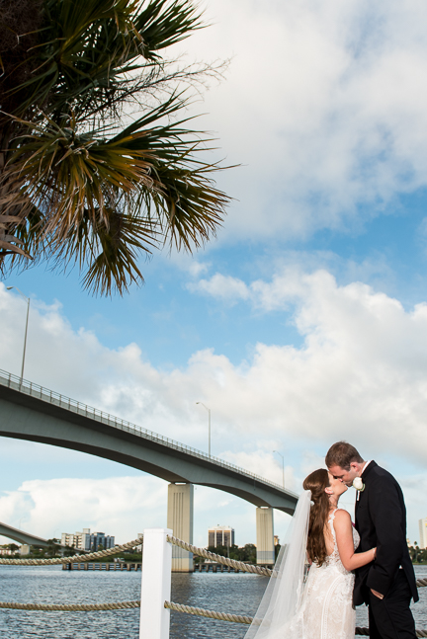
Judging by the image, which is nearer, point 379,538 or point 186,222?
point 379,538

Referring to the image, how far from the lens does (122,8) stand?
505 centimetres

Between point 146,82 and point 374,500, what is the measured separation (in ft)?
13.9

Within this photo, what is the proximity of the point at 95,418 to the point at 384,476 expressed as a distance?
93.0ft

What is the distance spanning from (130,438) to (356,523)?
1258 inches

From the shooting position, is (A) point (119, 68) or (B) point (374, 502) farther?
(A) point (119, 68)

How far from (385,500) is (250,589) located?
1314 inches

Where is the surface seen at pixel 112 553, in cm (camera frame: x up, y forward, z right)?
(-149, 371, -64)

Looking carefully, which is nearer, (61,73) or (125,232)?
(61,73)

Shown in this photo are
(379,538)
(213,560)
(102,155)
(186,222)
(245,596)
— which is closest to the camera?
(379,538)

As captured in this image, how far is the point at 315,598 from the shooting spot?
326 centimetres

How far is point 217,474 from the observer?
43.8m

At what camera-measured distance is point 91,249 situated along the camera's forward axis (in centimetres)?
636

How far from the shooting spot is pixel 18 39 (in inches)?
188

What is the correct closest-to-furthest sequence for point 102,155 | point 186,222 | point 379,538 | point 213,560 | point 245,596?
point 379,538, point 213,560, point 102,155, point 186,222, point 245,596

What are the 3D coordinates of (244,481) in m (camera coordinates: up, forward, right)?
(-12.69, 46.28, 2.42)

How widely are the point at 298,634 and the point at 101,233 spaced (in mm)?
4310

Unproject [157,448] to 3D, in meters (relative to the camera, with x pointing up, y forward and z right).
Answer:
(-8.18, 37.23, -3.53)

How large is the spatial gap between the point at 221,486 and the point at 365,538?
42905mm

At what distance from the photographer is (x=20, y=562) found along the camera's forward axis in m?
3.91

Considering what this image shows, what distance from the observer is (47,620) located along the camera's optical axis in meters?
17.7

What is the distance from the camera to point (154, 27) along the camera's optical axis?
5.72 m

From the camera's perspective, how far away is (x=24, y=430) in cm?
2833
